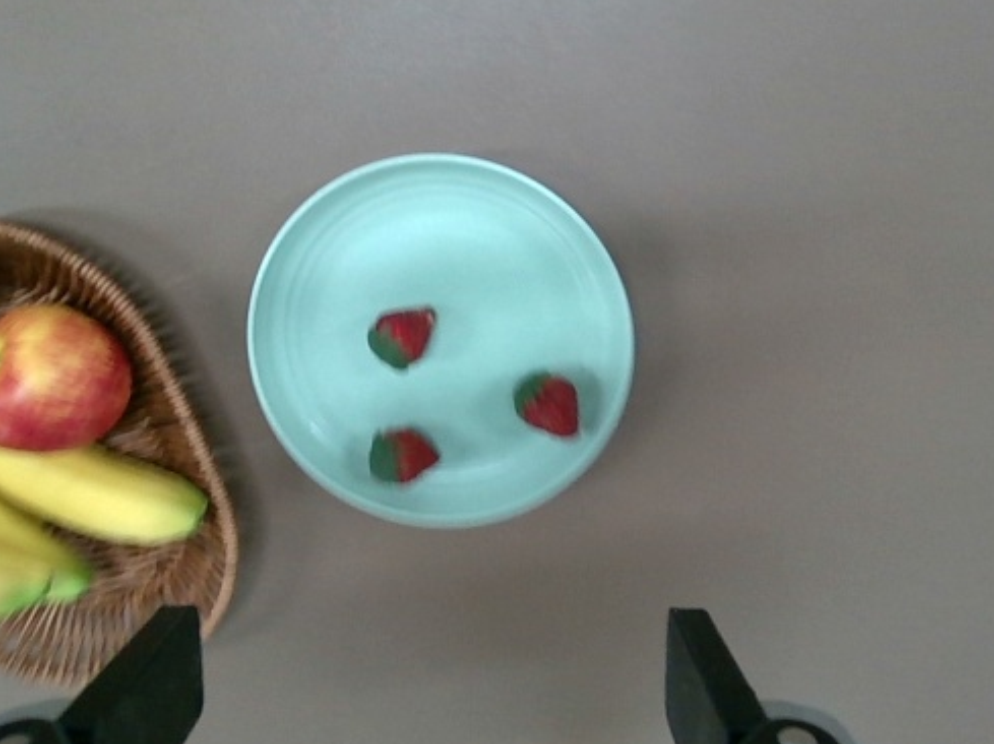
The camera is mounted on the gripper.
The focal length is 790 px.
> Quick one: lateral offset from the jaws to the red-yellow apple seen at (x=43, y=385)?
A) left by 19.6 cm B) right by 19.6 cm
A
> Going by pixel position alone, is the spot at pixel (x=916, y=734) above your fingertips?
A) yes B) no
B
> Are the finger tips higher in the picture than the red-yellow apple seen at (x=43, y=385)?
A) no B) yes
A
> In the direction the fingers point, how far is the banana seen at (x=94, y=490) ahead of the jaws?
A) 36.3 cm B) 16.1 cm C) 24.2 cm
C
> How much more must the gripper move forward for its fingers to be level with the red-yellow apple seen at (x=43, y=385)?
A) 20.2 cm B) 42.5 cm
A
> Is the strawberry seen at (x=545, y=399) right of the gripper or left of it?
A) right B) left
A
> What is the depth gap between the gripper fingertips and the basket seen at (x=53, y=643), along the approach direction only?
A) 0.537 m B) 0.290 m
B
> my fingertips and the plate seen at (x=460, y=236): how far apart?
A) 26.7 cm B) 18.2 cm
A
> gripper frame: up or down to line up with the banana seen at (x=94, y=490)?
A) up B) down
B
